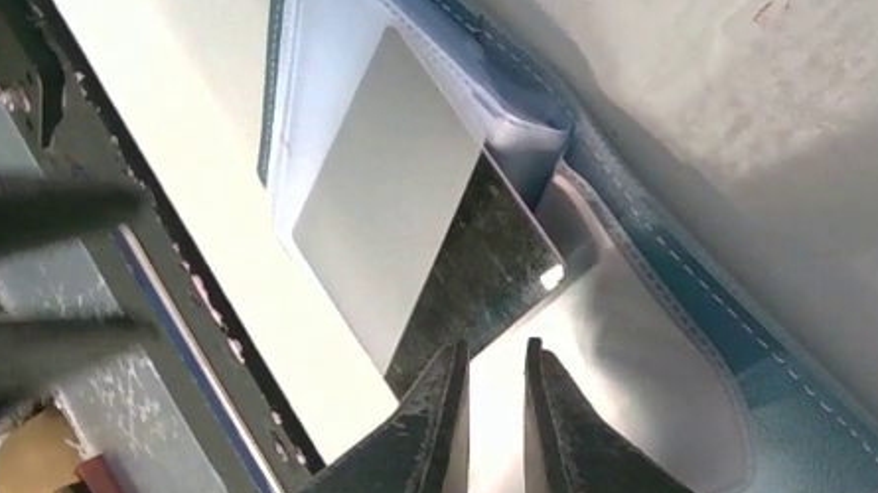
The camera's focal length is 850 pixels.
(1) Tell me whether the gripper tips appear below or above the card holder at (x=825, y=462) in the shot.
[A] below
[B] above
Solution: B
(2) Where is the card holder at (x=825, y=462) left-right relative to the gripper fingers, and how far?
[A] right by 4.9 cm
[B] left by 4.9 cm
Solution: A
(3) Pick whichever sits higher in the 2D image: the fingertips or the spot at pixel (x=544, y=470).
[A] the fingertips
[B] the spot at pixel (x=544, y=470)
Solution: A
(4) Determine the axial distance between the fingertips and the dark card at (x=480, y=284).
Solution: 1.7 cm
